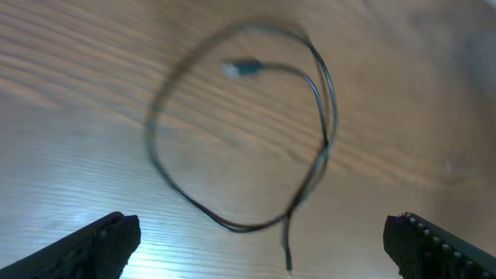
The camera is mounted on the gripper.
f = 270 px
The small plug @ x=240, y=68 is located 0.244 meters from the end effector's fingertips.
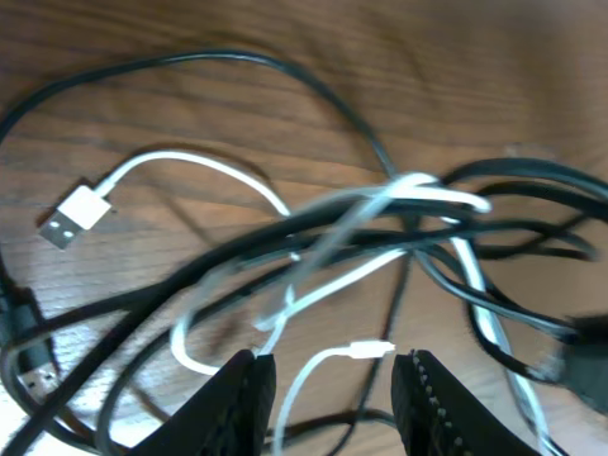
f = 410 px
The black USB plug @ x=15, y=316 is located 0.143 meters from the end effector's fingertips.
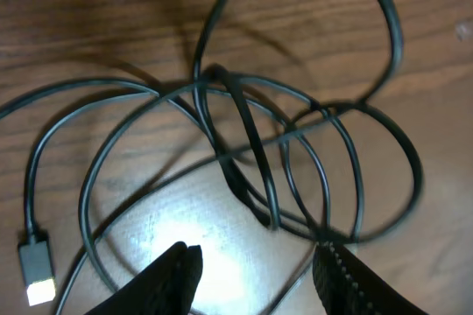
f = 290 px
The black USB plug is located 0.153 meters from the end effector's fingertips.
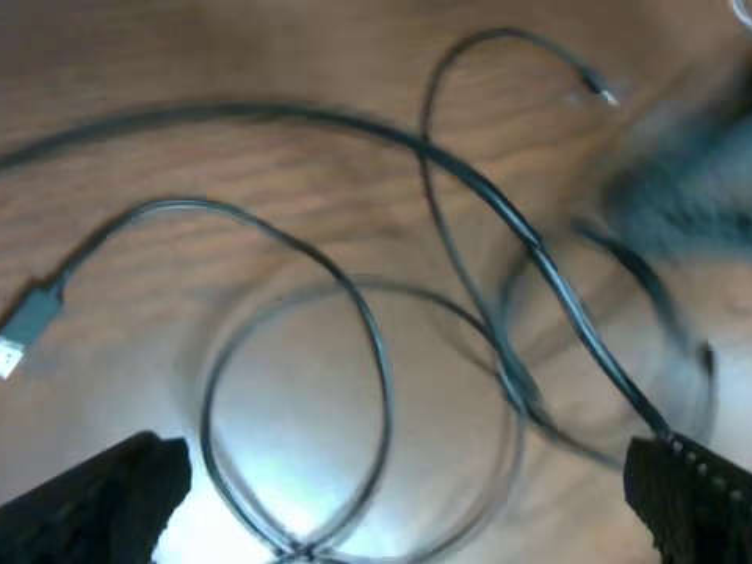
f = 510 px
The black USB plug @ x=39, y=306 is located 0.226 meters from the end effector's fingertips.
